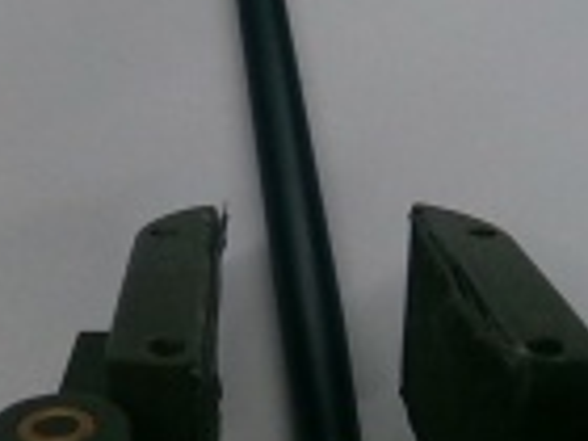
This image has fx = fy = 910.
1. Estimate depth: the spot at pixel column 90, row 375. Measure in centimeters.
7.9
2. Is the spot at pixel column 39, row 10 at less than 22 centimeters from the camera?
yes
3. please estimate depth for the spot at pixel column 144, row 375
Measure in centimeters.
7.1
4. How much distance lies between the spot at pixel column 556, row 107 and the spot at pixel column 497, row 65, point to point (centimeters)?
1.0
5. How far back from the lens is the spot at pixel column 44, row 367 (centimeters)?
11.7
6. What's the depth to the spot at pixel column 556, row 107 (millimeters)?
130
